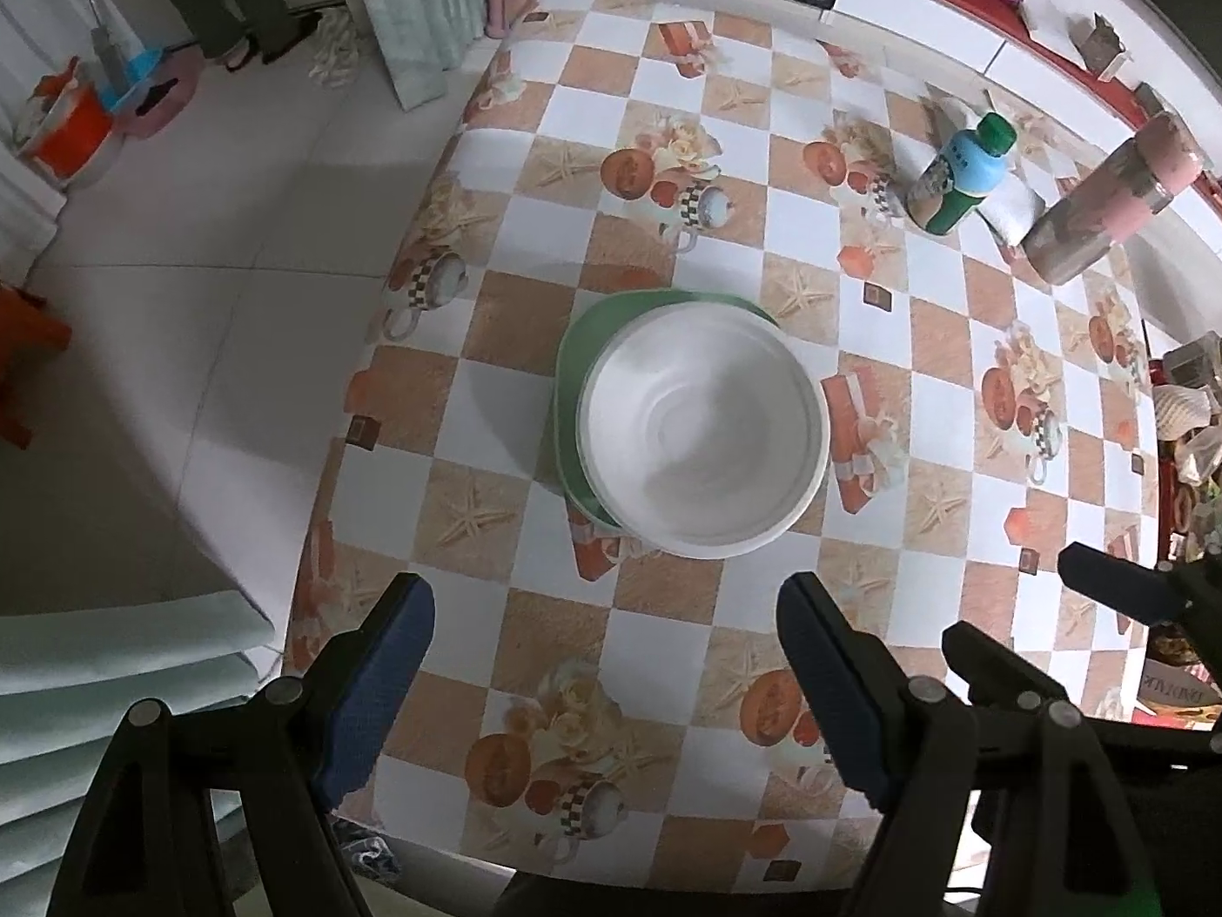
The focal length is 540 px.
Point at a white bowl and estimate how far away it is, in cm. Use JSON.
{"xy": [701, 418], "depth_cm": 30.3}
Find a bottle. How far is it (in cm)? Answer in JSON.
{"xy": [967, 166], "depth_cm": 28.7}
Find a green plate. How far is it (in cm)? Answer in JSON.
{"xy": [590, 332], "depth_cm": 29.3}
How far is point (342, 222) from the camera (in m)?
0.958
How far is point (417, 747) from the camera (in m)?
0.277
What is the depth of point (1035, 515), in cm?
32.0
